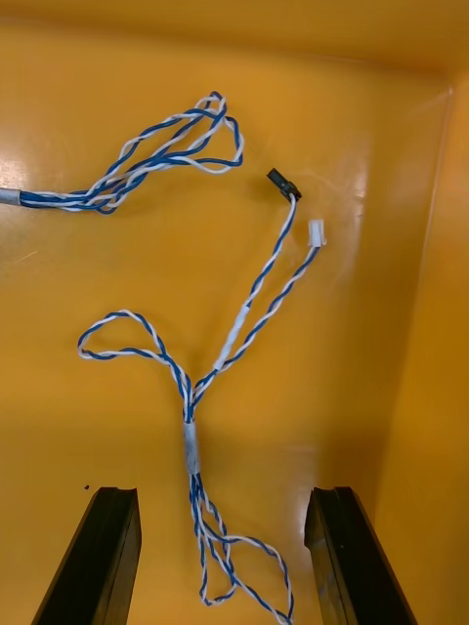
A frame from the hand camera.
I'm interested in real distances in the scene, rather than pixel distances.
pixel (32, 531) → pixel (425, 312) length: 6.5 in
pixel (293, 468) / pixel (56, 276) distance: 4.3 in
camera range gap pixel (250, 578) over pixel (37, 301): 1.2 in
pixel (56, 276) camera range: 4.9 in
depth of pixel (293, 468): 5.8 in
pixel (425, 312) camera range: 5.3 in
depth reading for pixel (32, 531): 5.6 in
